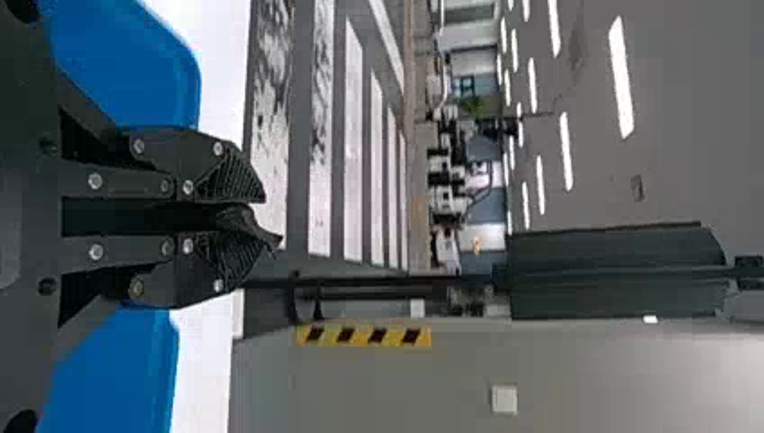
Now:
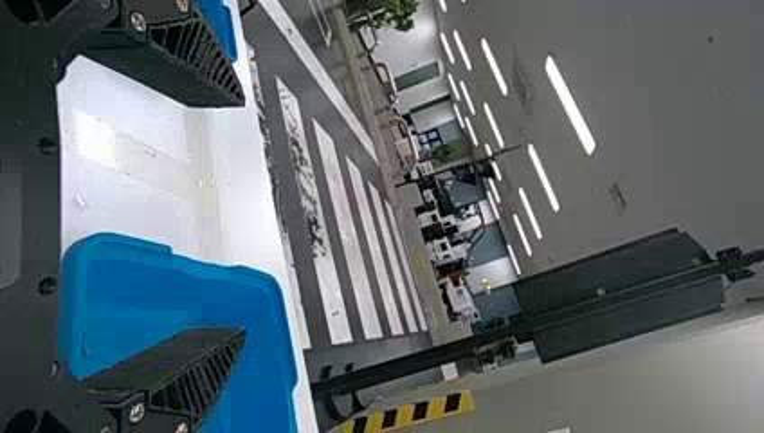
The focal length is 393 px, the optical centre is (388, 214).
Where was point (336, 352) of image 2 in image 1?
[310, 261]
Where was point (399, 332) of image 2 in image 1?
[378, 262]
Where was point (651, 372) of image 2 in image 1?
[615, 360]
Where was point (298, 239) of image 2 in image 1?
[299, 136]
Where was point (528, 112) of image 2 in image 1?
[574, 79]
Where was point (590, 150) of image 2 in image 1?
[625, 133]
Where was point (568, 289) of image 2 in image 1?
[564, 254]
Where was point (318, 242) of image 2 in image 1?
[319, 147]
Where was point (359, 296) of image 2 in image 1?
[348, 216]
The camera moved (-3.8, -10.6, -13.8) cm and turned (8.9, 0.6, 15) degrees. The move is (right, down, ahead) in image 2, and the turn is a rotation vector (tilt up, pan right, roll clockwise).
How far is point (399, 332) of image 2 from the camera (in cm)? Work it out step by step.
Same point in image 1: (378, 262)
Lens distortion: small
Without the rotation = (378, 262) rotated by (-8.9, -0.6, -15) degrees = (395, 327)
Parallax in y = 327 - 332 = -5 px, too small to triangulate
Estimated depth: about 441.4 cm
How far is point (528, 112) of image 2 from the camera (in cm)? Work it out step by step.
Same point in image 1: (574, 79)
Lens distortion: small
Without the rotation = (574, 79) rotated by (-8.9, -0.6, -15) degrees = (529, 104)
Parallax in y = 104 - 112 = -8 px, too small to triangulate
Estimated depth: about 607.9 cm
